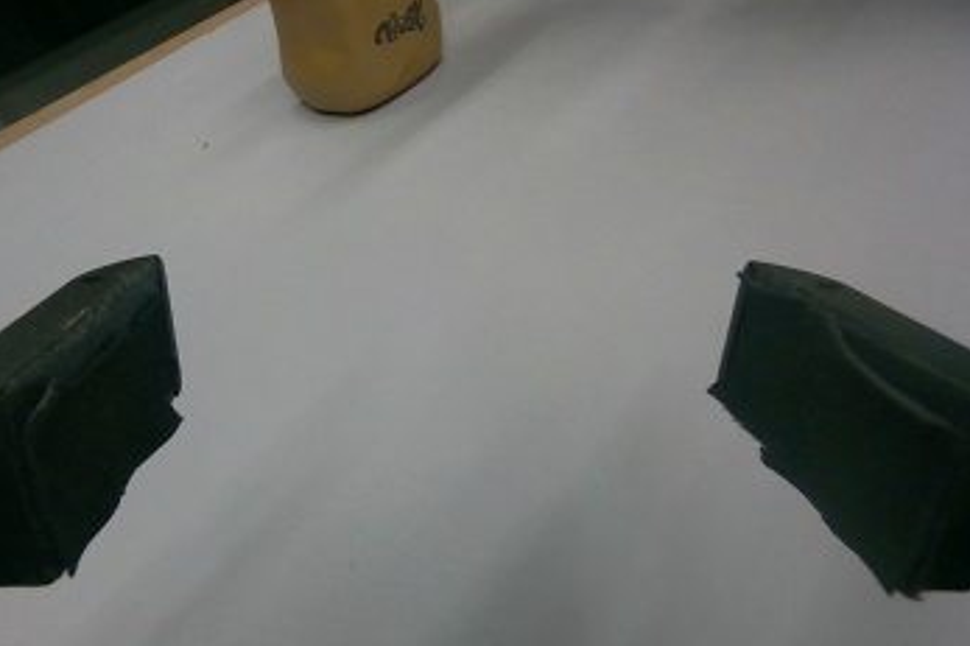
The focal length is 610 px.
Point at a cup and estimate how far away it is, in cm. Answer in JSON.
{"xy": [356, 32], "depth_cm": 26.9}
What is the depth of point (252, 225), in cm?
25.1
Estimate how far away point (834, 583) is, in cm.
11.7
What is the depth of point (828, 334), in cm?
7.2
